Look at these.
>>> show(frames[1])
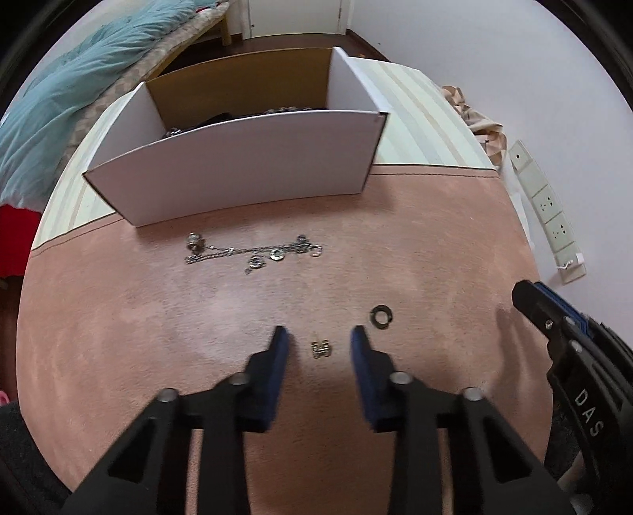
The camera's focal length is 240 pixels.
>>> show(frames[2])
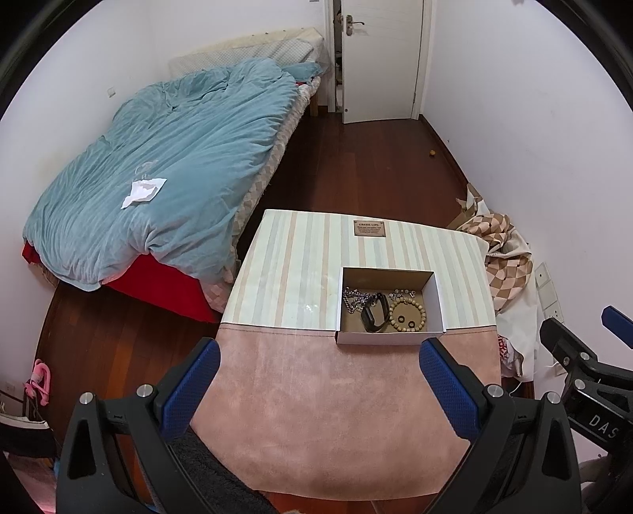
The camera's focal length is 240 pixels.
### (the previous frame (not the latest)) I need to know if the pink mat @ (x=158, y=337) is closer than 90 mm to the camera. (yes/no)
no

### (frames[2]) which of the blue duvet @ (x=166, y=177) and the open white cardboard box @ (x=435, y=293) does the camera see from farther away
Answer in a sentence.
Of the blue duvet @ (x=166, y=177) and the open white cardboard box @ (x=435, y=293), the one sitting further away is the blue duvet.

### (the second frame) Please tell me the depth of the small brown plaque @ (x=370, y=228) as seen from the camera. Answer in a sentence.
The small brown plaque @ (x=370, y=228) has a depth from the camera of 568 mm.

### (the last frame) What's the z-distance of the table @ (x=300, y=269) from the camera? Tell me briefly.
The table @ (x=300, y=269) is at a depth of 511 mm.

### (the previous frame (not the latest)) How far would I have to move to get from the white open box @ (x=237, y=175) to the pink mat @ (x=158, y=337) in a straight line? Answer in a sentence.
As the crow flies, the white open box @ (x=237, y=175) to the pink mat @ (x=158, y=337) is 111 mm.

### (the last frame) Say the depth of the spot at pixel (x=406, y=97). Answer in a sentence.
From where the picture was taken, the spot at pixel (x=406, y=97) is about 1827 mm away.

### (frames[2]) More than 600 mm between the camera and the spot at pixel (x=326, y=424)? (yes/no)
no

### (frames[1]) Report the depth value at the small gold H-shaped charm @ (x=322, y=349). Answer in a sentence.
The distance between the lens and the small gold H-shaped charm @ (x=322, y=349) is 129 mm.

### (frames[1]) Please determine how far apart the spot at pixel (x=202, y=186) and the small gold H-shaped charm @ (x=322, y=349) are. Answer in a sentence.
The straight-line distance between the spot at pixel (x=202, y=186) and the small gold H-shaped charm @ (x=322, y=349) is 119 mm.

